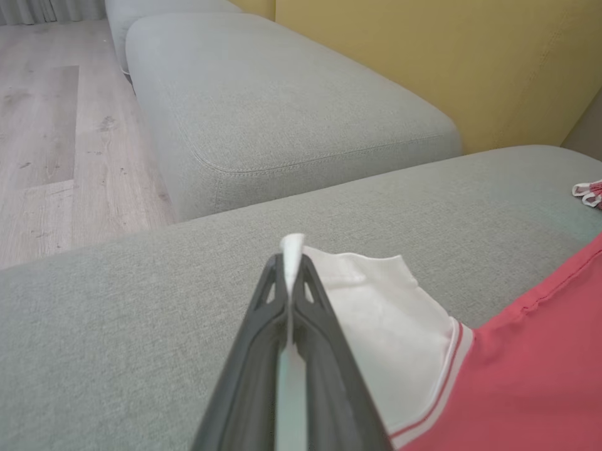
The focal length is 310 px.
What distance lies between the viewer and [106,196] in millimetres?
872

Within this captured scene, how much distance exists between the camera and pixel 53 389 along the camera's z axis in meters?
0.165

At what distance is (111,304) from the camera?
213mm

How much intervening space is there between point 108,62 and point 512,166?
212.3cm

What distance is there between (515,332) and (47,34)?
318.9cm

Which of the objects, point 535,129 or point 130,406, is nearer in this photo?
point 130,406

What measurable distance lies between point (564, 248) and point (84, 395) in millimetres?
412

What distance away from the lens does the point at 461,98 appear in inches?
26.81

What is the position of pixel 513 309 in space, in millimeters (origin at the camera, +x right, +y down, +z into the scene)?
(162, 64, 232)

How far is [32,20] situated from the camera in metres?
2.389

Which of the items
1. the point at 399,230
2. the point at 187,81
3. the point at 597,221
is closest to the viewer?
the point at 399,230

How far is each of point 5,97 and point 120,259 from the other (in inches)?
67.86

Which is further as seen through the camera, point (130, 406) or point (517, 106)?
point (517, 106)

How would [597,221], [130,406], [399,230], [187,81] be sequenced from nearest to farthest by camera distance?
[130,406], [399,230], [597,221], [187,81]

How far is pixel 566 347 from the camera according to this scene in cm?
21.3

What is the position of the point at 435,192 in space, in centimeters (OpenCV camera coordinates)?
(15.7, -3.8, 36.5)

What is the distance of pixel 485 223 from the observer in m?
0.316

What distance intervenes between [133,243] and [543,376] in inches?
13.19

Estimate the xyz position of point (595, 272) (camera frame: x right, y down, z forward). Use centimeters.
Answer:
(26.4, 4.2, 27.2)

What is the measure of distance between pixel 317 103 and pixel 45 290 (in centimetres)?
49.1

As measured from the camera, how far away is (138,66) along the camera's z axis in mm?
864

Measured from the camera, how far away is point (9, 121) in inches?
45.51

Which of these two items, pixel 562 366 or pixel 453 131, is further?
pixel 453 131
